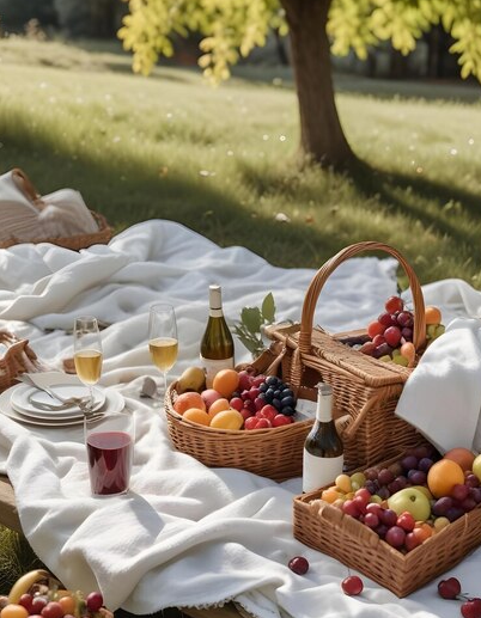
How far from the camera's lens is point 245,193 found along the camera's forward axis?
819 centimetres

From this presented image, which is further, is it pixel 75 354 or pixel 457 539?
pixel 75 354

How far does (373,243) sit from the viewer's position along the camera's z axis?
11.2ft

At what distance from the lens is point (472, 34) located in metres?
8.98

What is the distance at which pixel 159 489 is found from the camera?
10.5 ft

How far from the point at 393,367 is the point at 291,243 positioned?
379 centimetres

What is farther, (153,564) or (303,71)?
(303,71)

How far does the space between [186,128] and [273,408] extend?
734 centimetres

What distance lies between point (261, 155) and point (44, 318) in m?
4.89

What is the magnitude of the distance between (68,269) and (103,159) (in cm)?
422

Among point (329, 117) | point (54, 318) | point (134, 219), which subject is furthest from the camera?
point (329, 117)

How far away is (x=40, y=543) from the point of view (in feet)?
9.79

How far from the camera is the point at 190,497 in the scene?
3.13 m

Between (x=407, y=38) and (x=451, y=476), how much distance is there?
7.24m

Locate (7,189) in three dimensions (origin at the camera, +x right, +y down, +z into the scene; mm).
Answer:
(-1378, -708, 5974)

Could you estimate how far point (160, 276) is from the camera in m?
5.30

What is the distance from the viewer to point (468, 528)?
9.40 feet

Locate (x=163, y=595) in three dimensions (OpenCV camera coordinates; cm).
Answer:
(-21, 78, 273)

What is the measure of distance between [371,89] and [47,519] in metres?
14.9

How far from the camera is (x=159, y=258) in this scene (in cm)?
576

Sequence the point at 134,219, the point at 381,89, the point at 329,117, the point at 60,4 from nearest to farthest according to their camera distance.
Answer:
the point at 134,219
the point at 329,117
the point at 381,89
the point at 60,4

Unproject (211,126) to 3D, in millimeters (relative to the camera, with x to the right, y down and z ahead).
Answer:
(-306, -1910, 10560)

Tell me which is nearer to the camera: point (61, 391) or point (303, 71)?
point (61, 391)
